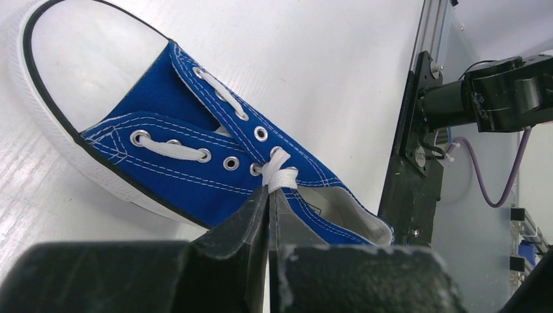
What's the camera's distance to the spot at pixel <482, 141>?
596 millimetres.

How far away from the viewer does the spot at pixel <243, 111> sit?
170 millimetres.

Does the camera see the spot at pixel <173, 167> at a greater distance than the spot at pixel <448, 74>? Write 1 for yes and 0 for no.
0

What is the distance between the spot at pixel <448, 74> and the spot at pixel <243, 111>, measured point to point?
494 millimetres.

